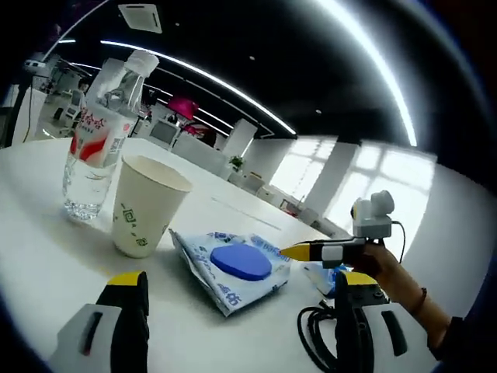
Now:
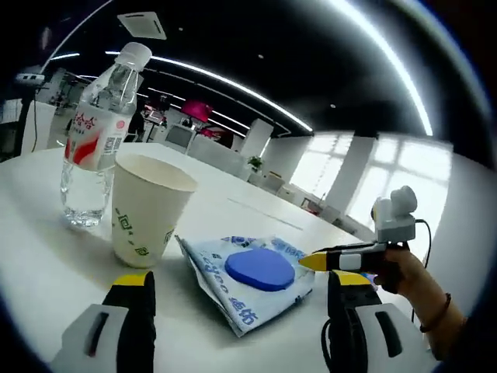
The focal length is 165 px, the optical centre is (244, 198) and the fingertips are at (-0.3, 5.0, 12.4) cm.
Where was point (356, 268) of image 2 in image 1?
[338, 259]
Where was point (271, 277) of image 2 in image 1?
[251, 268]
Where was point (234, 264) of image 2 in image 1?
[218, 256]
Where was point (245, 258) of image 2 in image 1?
[228, 252]
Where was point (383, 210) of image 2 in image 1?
[363, 209]
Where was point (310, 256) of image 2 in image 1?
[291, 247]
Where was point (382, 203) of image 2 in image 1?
[362, 203]
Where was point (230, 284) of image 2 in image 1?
[216, 272]
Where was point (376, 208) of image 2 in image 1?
[356, 207]
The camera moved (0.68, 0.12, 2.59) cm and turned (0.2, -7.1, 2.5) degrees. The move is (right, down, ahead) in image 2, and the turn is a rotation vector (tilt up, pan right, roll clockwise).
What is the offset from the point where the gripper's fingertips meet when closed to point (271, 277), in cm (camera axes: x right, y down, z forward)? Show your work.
Match in image 1: (251, 268)
Lens distortion: small
Without the rotation = (251, 268) rotated by (-0.2, 7.1, -2.5) degrees = (275, 269)
Disparity in y = 269 - 277 = -8 px, too small to triangulate
Depth by eye ≈ 16.8 cm
Right of the camera ≈ 3.0 cm
Down from the camera ≈ 8.8 cm
Offset = (right, down, depth) - fingertips = (3.0, 8.8, 16.8) - (-0.3, 5.0, 12.4) = (3.3, 3.8, 4.4) cm
Is that point where the fingertips would close? no
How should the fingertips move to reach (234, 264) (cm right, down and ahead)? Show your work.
Match in image 1: (218, 256)
Lens distortion: small
Without the rotation = (218, 256) rotated by (-0.2, 7.1, -2.5) degrees = (241, 257)
Disparity in x = 241 - 234 = 7 px, too small to triangulate
Depth by eye ≈ 16.8 cm
Right of the camera ≈ -1.2 cm
Down from the camera ≈ 7.2 cm
Offset = (right, down, depth) - fingertips = (-1.2, 7.2, 16.8) - (-0.3, 5.0, 12.4) = (-0.9, 2.2, 4.4) cm
Is that point where the fingertips would close? no
